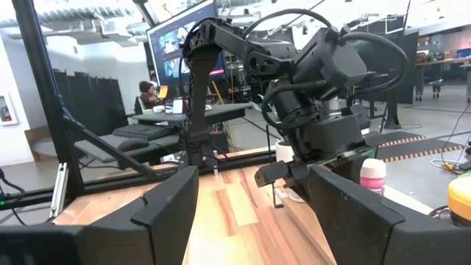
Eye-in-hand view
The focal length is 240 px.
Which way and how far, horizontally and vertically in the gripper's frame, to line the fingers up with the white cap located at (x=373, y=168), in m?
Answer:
Right: 0.196 meters, then down: 0.117 meters.
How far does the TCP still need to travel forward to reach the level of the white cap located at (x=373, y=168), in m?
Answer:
0.214 meters.
